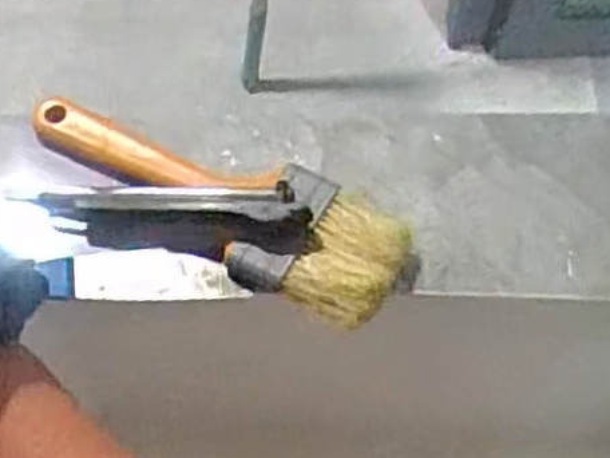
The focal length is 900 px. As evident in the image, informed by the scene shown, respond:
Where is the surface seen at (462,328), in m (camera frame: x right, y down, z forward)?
(0.079, 0.051, 0.465)

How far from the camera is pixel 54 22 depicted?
64.49 inches

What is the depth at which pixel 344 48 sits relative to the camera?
1.535 meters

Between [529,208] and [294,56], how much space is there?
115.6cm

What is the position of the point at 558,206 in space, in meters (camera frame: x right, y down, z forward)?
(0.110, -0.009, 0.410)

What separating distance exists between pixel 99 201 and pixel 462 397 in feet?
0.679

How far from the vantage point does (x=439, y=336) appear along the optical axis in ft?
1.530

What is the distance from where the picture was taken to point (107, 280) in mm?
388

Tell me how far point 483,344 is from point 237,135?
0.536 feet

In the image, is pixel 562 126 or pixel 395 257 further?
pixel 562 126

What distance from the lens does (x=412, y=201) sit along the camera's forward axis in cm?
41.3

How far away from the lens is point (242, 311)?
473 millimetres

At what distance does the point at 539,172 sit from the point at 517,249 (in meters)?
0.040

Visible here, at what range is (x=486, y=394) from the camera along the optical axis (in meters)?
0.459

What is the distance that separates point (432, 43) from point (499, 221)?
1.169m

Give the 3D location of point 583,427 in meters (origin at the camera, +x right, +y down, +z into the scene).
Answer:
(0.137, 0.098, 0.454)

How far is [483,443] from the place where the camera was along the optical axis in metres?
0.455

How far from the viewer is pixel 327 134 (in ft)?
1.435
